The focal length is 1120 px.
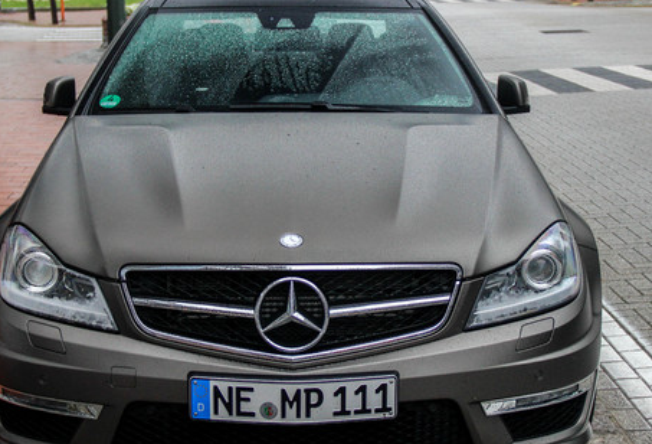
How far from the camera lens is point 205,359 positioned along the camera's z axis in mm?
3014

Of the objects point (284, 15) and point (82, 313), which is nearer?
point (82, 313)

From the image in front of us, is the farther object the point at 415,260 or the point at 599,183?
the point at 599,183

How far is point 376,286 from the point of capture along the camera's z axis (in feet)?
10.1

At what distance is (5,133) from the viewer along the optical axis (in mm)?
10391

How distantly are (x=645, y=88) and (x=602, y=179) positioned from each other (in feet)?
19.0

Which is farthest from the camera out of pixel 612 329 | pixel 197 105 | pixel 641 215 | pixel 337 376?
pixel 641 215

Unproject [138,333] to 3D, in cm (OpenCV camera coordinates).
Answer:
(-51, 31, 304)

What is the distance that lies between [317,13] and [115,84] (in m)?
0.93

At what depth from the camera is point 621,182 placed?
8357 mm

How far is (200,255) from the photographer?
3077 mm

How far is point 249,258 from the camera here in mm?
3067

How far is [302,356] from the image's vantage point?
3.03 m

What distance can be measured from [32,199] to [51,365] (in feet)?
2.09

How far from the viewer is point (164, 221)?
3.22 m

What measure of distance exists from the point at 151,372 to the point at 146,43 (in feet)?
6.54

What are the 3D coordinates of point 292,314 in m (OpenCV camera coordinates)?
(-0.09, 0.25, 3.02)

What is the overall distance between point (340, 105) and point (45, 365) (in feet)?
5.51

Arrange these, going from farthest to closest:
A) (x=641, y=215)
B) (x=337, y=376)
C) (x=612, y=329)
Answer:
1. (x=641, y=215)
2. (x=612, y=329)
3. (x=337, y=376)

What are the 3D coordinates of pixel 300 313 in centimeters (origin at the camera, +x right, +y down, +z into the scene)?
(-7, 25, 304)

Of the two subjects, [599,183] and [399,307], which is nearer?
[399,307]

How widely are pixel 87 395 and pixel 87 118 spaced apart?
144cm

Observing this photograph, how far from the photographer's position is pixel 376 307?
3.06 meters
